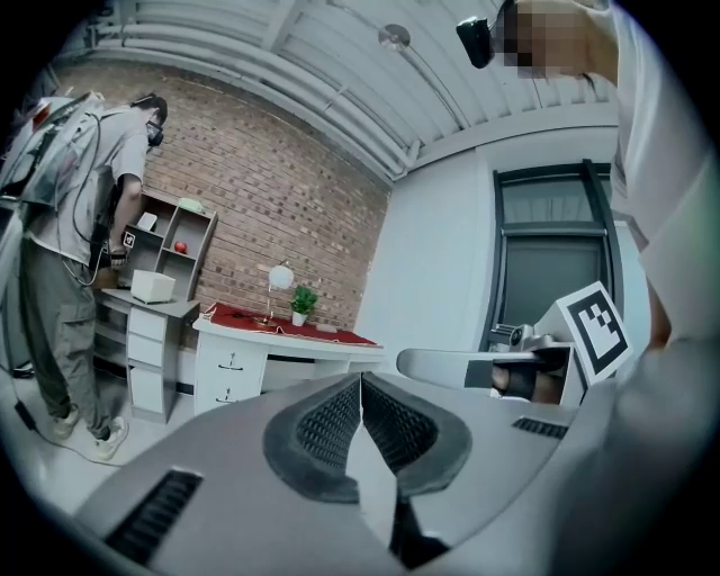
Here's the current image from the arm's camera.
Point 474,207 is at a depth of 3.7 ft.
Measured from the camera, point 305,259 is 4.6 ft away.
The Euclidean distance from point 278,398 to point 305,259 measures 4.7 ft.
